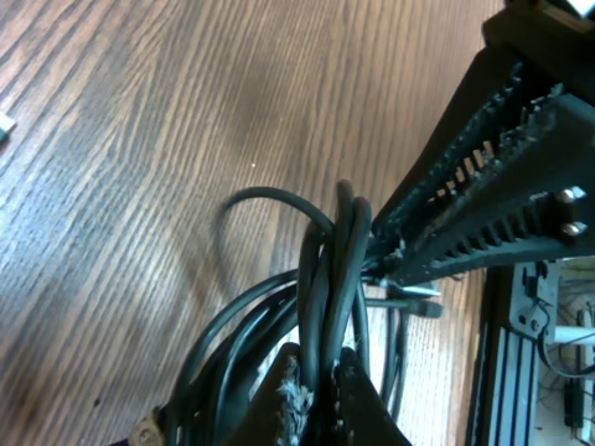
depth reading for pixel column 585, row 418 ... 201.2 cm
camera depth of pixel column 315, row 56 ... 27.0 cm
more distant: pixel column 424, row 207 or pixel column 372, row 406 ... pixel column 424, row 207
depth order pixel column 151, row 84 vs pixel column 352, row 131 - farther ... pixel column 352, row 131
